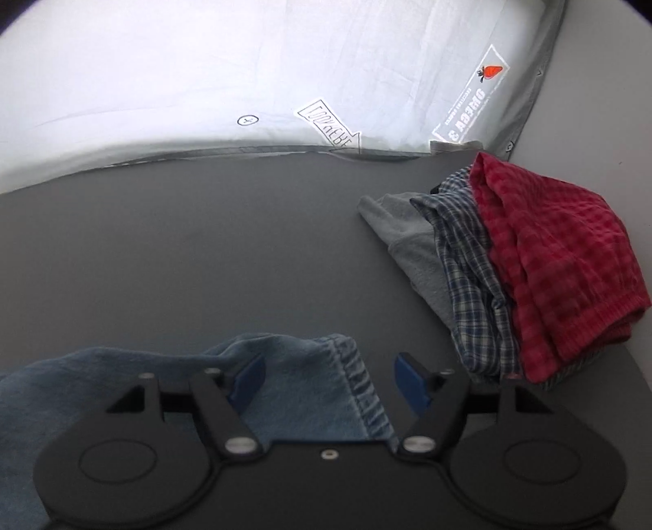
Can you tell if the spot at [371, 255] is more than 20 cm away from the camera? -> yes
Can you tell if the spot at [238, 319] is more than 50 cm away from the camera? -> no
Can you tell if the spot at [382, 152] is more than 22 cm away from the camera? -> yes
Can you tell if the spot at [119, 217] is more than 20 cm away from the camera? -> yes
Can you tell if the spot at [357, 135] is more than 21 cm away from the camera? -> yes
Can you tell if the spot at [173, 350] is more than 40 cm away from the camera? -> no
